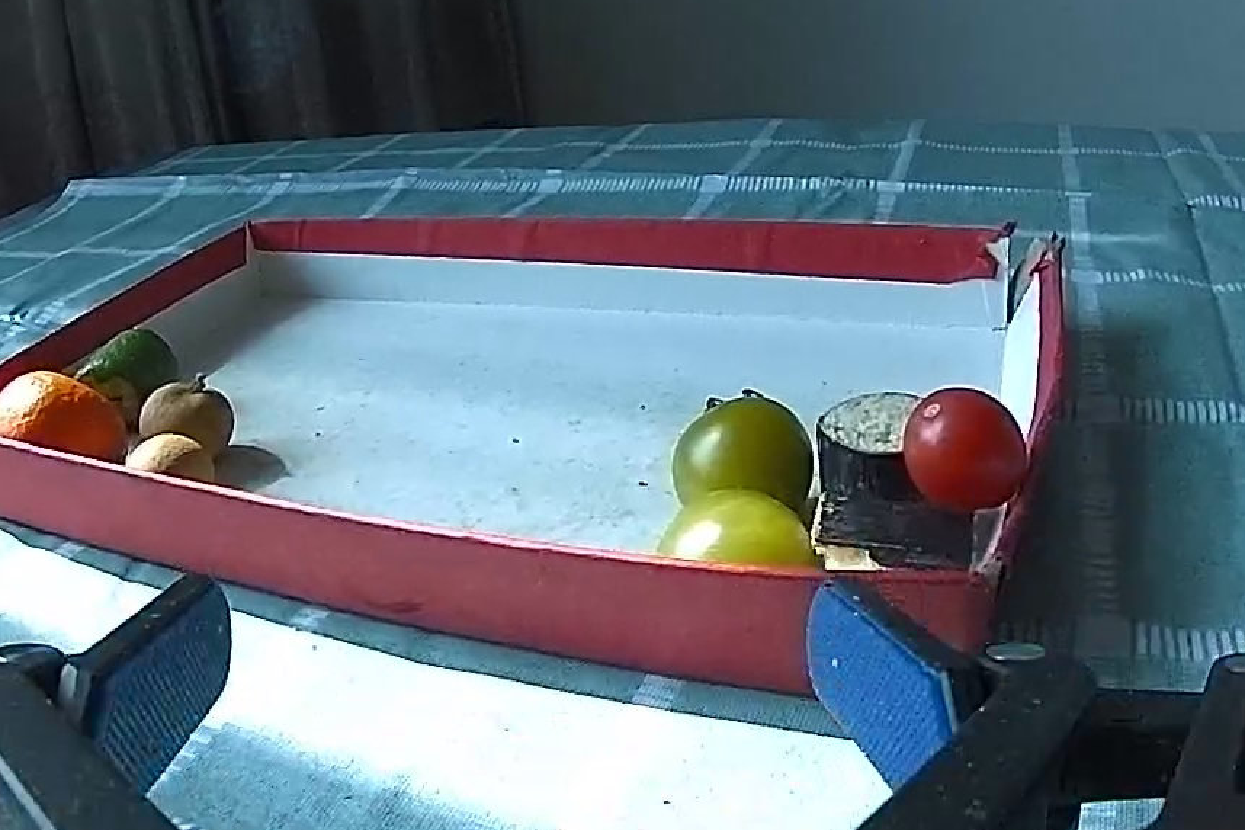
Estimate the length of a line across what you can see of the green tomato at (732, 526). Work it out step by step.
Real size ≈ 2.8 cm
Opposite edges: (672, 522), (807, 533)
Apparent size = √((807 - 672)² + (533 - 522)²) = 135 px
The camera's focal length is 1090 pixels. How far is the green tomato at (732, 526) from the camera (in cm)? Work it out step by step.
Distance = focal length · real size / apparent size = 1090 · 2.8 / 135 = 22.6 cm
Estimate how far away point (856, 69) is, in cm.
116.9
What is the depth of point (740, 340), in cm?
35.6
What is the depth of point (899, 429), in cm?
23.4
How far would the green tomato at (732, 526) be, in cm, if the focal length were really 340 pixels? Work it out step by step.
Distance = focal length · real size / apparent size = 340 · 2.8 / 135 = 7.1 cm
